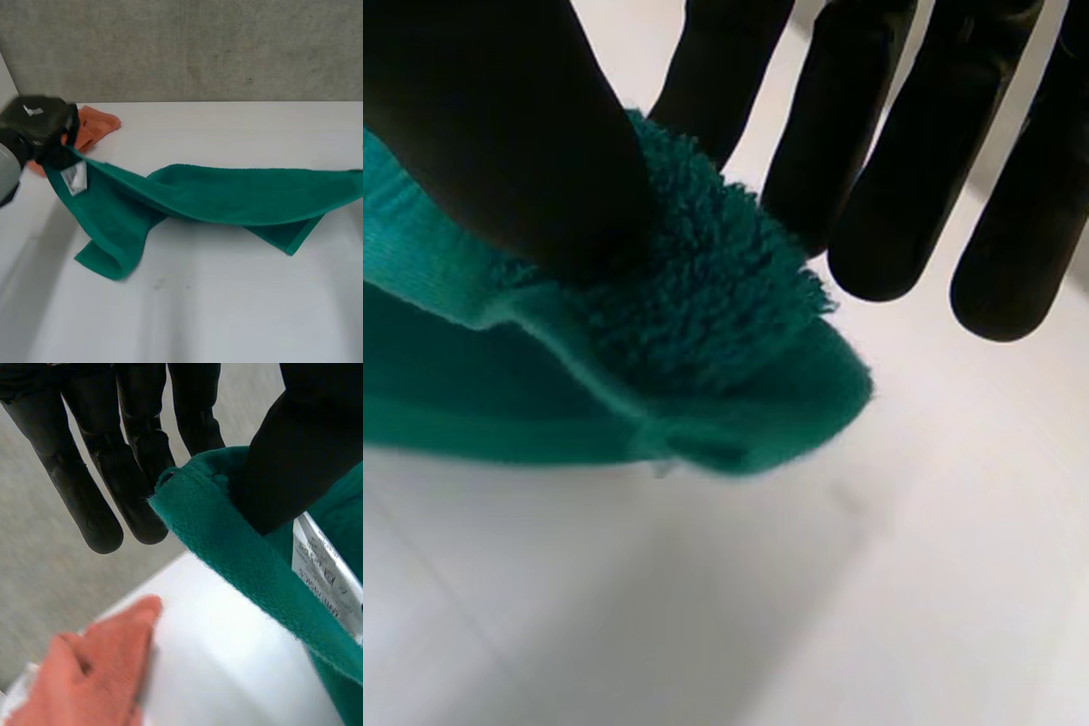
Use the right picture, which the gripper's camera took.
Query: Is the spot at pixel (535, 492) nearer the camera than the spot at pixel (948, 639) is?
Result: Yep.
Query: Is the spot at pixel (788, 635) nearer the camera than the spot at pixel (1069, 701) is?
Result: Yep.
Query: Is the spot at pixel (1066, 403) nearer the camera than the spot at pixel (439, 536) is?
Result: Nope.
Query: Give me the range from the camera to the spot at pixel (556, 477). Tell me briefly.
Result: Approximately 28.1 cm.
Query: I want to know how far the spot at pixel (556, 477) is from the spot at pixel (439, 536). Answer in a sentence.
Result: They're about 4.5 cm apart.
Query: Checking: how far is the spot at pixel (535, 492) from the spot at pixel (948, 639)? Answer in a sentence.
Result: They're about 17.9 cm apart.
